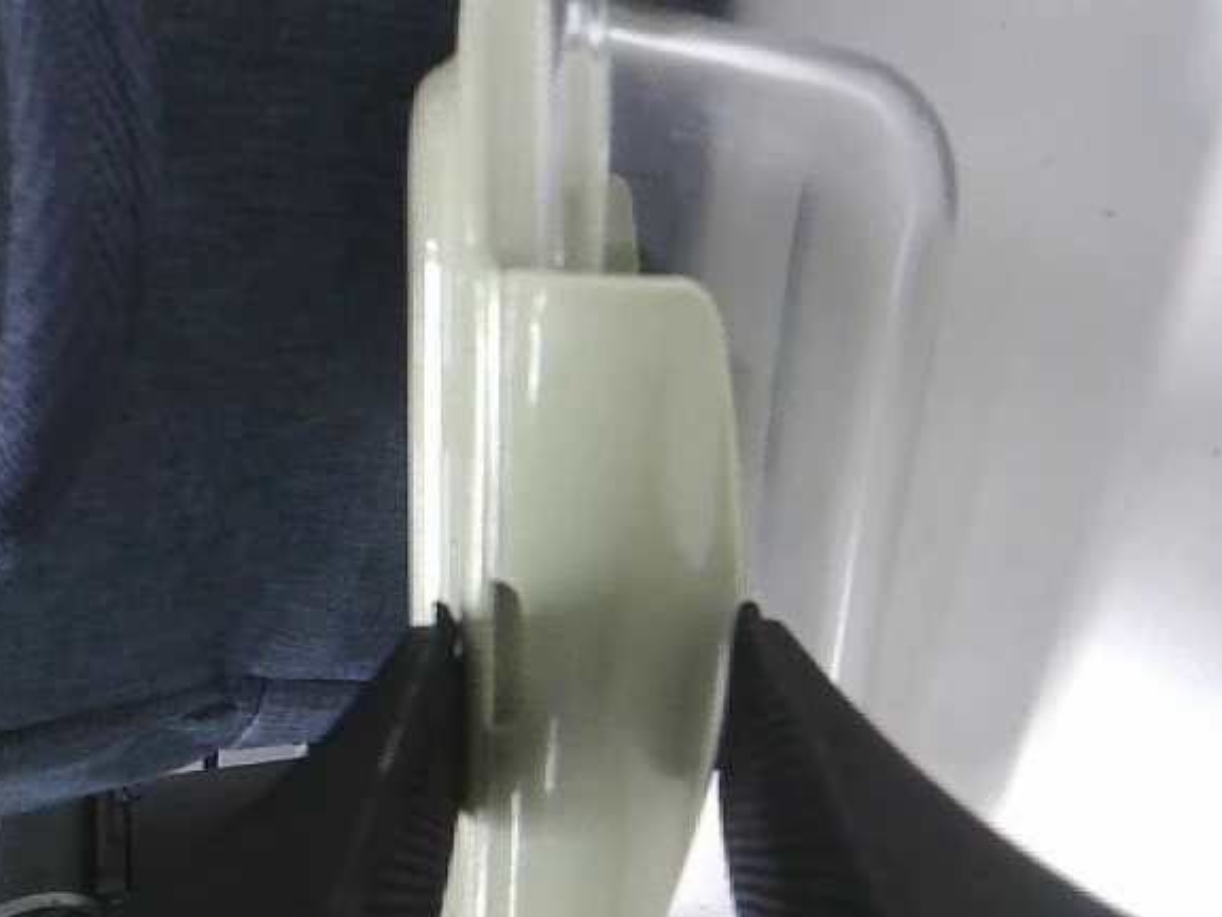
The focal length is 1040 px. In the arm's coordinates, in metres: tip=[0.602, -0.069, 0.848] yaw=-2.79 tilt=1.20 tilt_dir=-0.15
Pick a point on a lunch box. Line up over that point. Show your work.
Lunch box: pixel (599, 531)
Going straight down, the gripper lands at: (1014, 654)
Offset right in the image: about 0.017 m (measured in the arm's xy plane; from this camera angle, the point appears left of the landing spot)
Offset up in the image: about 0.018 m
Image right, in the arm's axes = (cos(yaw), sin(yaw)) = (cos(-2.79), sin(-2.79)) = (-0.939, -0.344)
Image up, in the arm's axes = (-sin(yaw), cos(yaw)) = (0.344, -0.939)
Move = offset right * image right + offset up * image up = 0.017 * (-0.939, -0.344) + 0.018 * (0.344, -0.939) = (-0.010, -0.023) m
Target = tip + move = (0.602, -0.069) + (-0.010, -0.023) = (0.592, -0.092) m
Length of the move = sqrt((-0.010)^2 + (-0.023)^2) = 0.025 m
Already lined up (within 0.02 m)? 0.025 >= 0.02, so no
